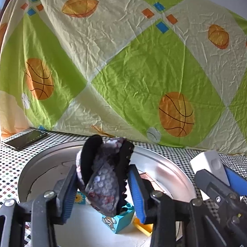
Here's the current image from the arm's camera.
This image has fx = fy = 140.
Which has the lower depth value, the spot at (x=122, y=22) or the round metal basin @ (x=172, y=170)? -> The round metal basin @ (x=172, y=170).
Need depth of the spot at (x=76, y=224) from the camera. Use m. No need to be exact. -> 0.14 metres.
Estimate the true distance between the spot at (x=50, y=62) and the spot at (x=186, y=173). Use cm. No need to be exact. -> 57 centimetres.
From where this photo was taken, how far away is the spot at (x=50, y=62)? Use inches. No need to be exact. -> 16 inches.
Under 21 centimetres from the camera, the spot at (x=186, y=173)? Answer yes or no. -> No.
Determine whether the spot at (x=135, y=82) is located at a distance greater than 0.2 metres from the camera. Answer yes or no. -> Yes.
